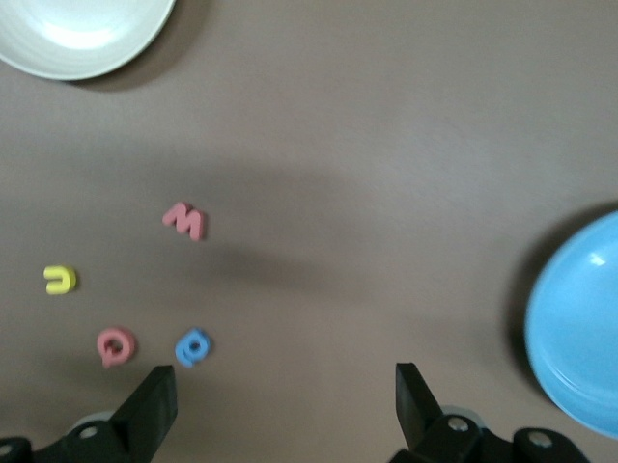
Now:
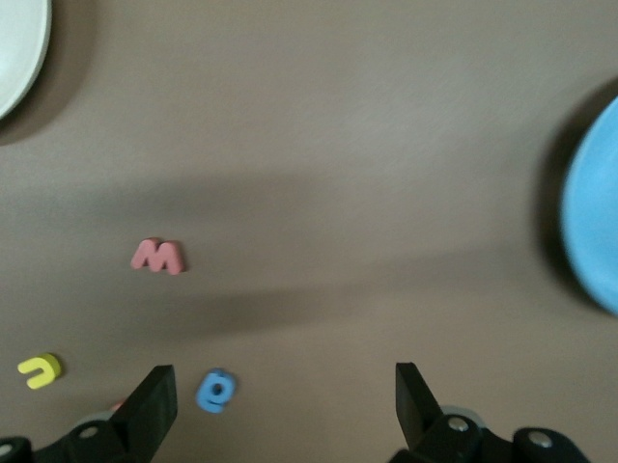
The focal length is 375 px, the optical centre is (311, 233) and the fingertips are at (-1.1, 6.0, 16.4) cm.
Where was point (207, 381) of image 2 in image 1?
[189, 336]
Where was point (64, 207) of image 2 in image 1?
[125, 156]
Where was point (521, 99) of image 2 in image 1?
[527, 193]
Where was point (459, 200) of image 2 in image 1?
[449, 258]
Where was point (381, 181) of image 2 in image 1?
[389, 221]
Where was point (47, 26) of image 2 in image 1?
[170, 8]
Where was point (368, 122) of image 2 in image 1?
[394, 167]
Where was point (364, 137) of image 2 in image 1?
[386, 179]
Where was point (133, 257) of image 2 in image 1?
[166, 213]
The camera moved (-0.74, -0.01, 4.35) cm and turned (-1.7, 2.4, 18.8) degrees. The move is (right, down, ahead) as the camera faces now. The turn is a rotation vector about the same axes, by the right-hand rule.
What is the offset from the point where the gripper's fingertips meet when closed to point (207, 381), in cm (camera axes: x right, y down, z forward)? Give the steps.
Match in image 1: (189, 336)
Lens distortion: small
With the camera's turn undone = (189, 336) rotated by (1.7, -2.4, -18.8) degrees = (211, 362)
Disparity in y = 362 - 381 = -19 px
Pixels from centre = 362 - 233 = 129 px
Depth = (focal length · move down - pixels from centre · move ahead) / disparity = (375 · (-0.01) - 129 · 4.35) / (-19) = (-3.75 - 561.15) / (-19) = -564.9 / (-19) = 29.7 cm
Right of the camera = (x - centre x) · depth / focal length = (207 - 311) · 29.7 / 375 = -8.2 cm
Down from the camera = (y - centre y) · depth / focal length = (381 - 233) · 29.7 / 375 = 11.7 cm
From the fingertips = (right, down, depth) - fingertips = (-8.2, 11.7, 29.7) - (-1.1, 6.0, 16.4) = (-7.1, 5.7, 13.3) cm
Between the fingers? no
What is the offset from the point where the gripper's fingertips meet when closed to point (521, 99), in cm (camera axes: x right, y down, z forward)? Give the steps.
Match in image 1: (527, 193)
Lens distortion: small
With the camera's turn undone = (527, 193) rotated by (1.7, -2.4, -18.8) degrees = (482, 119)
Disparity in x = 482 - 521 = -39 px
Pixels from centre = 482 - 311 = 171 px
Depth = (focal length · move right - pixels from centre · move ahead) / disparity = (375 · (-0.74) - 171 · 4.35) / (-39) = (-277.5 - 743.85) / (-39) = -1021.35 / (-39) = 26.2 cm
Right of the camera ≈ 14.9 cm
Down from the camera ≈ -9.4 cm
From the fingertips = (right, down, depth) - fingertips = (14.9, -9.4, 26.2) - (-1.1, 6.0, 16.4) = (16.0, -15.4, 9.8) cm
Between the fingers? no
